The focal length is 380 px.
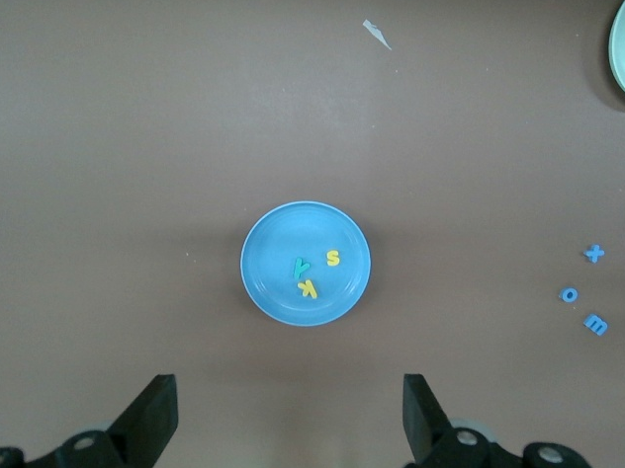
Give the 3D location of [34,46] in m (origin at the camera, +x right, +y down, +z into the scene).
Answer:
(-0.386, -0.260, 0.534)

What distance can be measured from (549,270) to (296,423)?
502 millimetres

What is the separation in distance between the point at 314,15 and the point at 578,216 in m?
0.512

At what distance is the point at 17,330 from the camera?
0.615 metres

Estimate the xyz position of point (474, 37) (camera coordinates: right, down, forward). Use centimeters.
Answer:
(23.3, -28.5, 55.0)

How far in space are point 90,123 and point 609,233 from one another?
825 millimetres

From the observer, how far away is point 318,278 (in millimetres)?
609

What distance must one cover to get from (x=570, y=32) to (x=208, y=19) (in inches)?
20.46

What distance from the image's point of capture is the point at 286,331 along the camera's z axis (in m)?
0.631

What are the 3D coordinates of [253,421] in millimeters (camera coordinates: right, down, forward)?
(-103, 327, 663)

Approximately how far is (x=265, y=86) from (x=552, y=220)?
0.494 m

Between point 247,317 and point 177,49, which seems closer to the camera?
point 177,49

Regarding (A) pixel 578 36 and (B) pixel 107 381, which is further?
(B) pixel 107 381

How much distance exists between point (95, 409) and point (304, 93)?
2.054ft

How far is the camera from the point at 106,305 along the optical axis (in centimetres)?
61.2

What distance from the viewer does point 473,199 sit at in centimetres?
59.7

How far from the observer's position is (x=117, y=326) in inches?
24.41

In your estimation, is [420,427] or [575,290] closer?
[420,427]

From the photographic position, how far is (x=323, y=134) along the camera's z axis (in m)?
0.570

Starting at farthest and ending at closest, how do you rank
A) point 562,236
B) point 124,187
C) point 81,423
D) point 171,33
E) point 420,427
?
point 81,423, point 562,236, point 124,187, point 171,33, point 420,427

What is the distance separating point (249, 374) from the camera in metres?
0.644

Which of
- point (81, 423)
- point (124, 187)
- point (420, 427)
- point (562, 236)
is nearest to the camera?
point (420, 427)

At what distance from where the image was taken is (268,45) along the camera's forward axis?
1.783 feet
